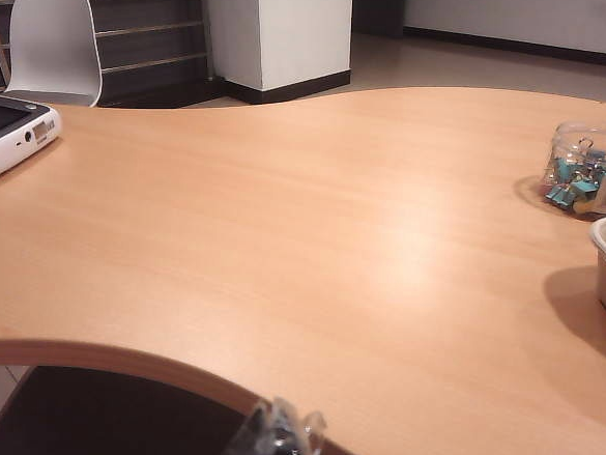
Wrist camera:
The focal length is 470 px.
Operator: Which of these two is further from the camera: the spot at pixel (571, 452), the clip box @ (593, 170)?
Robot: The clip box @ (593, 170).
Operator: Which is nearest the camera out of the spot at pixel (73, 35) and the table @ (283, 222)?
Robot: The table @ (283, 222).
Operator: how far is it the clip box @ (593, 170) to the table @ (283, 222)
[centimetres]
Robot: 28.8 cm.
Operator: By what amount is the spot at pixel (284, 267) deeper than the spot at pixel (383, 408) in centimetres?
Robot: 11.5 cm.
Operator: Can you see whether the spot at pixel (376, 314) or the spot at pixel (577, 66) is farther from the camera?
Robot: The spot at pixel (577, 66).
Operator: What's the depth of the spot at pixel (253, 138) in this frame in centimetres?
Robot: 62.5 cm.
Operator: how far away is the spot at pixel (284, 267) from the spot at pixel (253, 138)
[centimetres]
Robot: 29.6 cm.
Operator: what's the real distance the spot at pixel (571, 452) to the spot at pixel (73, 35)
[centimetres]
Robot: 194.7 cm.
